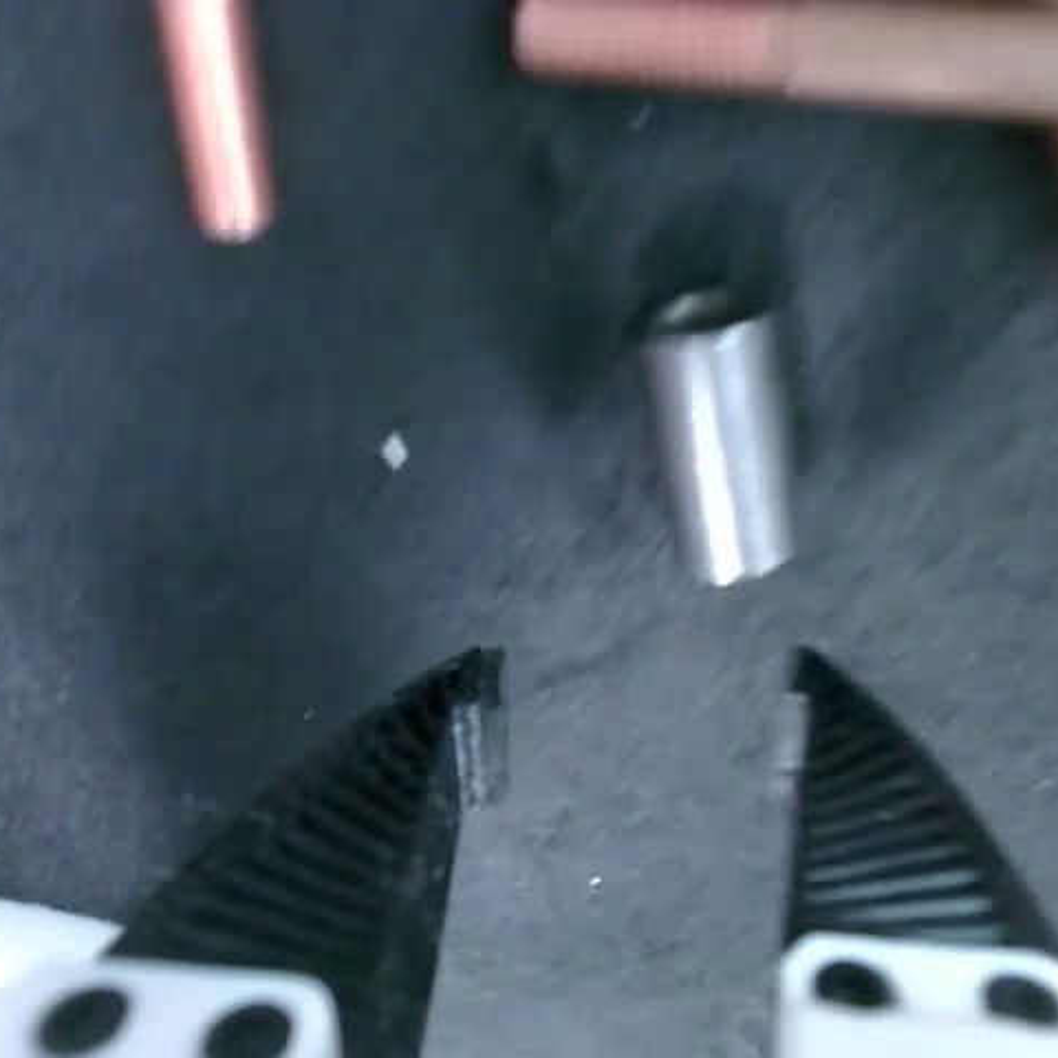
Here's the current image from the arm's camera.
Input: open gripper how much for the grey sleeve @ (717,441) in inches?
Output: approximately 0.7 in
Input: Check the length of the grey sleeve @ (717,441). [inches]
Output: approximately 1.5 in
